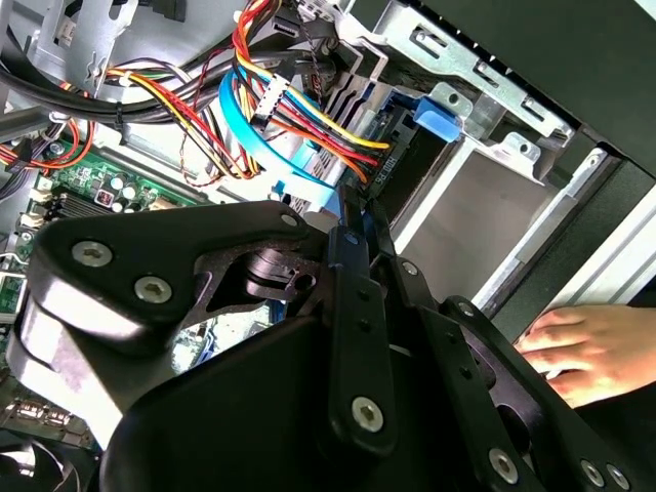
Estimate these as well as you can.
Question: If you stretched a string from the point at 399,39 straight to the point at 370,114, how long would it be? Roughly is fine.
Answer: Around 3 cm.

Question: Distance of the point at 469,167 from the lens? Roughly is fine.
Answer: About 26 cm from the camera.

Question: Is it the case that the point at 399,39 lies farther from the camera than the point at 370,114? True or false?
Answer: false

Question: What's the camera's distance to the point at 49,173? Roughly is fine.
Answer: It's about 27 cm away.

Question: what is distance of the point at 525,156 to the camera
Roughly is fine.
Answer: Roughly 16 cm from the viewpoint.

